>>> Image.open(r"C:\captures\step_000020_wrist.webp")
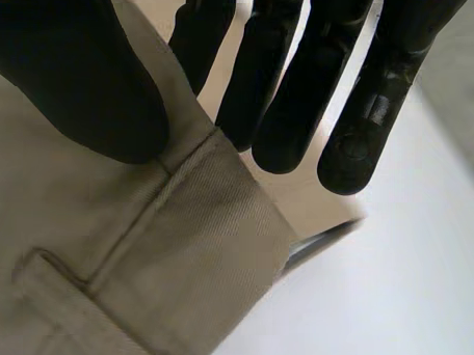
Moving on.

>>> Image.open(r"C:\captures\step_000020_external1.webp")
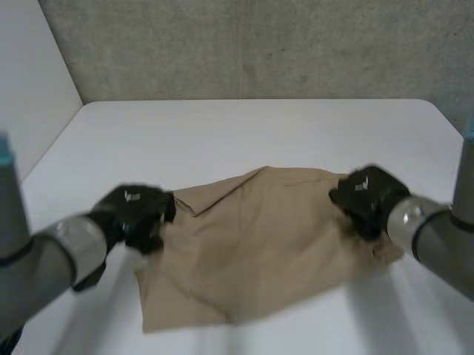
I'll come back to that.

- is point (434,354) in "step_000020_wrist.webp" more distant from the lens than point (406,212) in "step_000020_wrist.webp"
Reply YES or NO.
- NO.
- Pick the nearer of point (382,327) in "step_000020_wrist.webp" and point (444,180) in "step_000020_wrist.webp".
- Point (382,327) in "step_000020_wrist.webp".
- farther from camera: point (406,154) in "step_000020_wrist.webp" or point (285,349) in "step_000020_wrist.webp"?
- Point (406,154) in "step_000020_wrist.webp".
